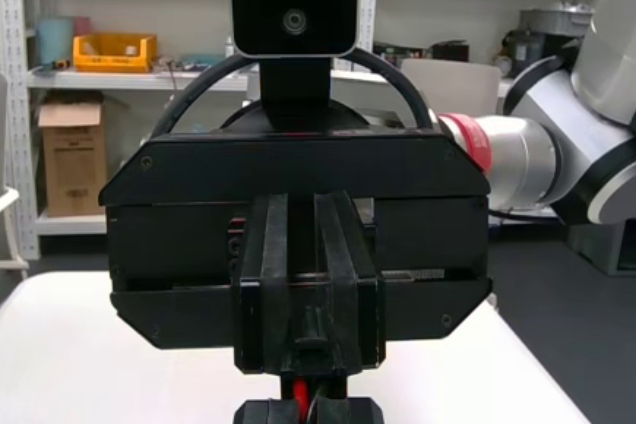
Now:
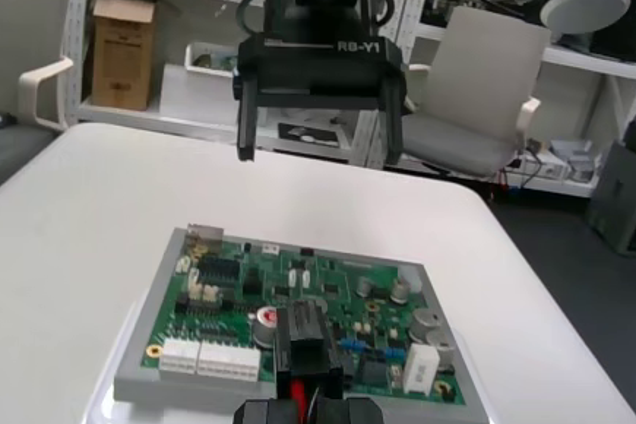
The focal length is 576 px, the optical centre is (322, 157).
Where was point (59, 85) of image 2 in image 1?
[6, 220]
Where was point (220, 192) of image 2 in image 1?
hidden
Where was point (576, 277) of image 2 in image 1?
[574, 310]
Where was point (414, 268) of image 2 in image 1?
out of view
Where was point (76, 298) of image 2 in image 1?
out of view
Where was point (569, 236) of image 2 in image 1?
[557, 265]
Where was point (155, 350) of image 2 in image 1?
out of view
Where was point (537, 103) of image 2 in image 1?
hidden
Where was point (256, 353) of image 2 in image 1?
out of view
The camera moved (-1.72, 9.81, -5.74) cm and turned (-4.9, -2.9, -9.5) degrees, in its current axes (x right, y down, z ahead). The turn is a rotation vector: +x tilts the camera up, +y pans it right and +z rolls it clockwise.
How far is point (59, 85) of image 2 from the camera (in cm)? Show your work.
Same point in image 1: (6, 220)
Lens distortion: small
Corrected for the turn = (6, 220) rotated by (4.9, 2.9, 9.5) degrees = (42, 121)
Shift in y = 121 − 85 = 36 px
Pixels from centre = 121 − 157 = -36 px
Depth = (focal length × move down − pixels from centre × move ahead) ÷ shift = (576 × 9.81 − (-36) × (-5.74)) ÷ 36 = (5650.56 − 206.64) ÷ 36 = 5443.92 ÷ 36 = 151.2 cm
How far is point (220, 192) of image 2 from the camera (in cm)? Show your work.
Same point in image 1: hidden, so can't triangulate
Depth ≈ 87.4 cm
